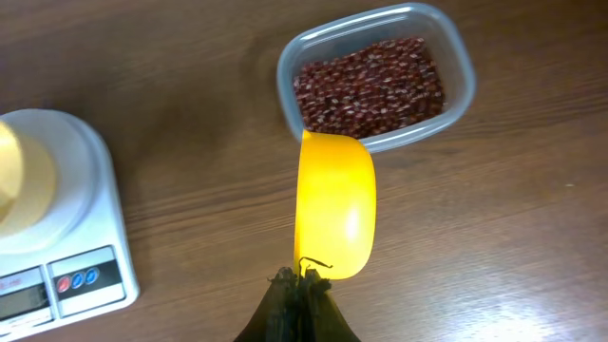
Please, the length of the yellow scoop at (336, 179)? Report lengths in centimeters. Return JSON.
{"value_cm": 5}
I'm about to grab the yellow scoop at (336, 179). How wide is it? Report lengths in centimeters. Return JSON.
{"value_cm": 3}
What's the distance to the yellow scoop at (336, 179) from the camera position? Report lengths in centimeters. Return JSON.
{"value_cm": 10}
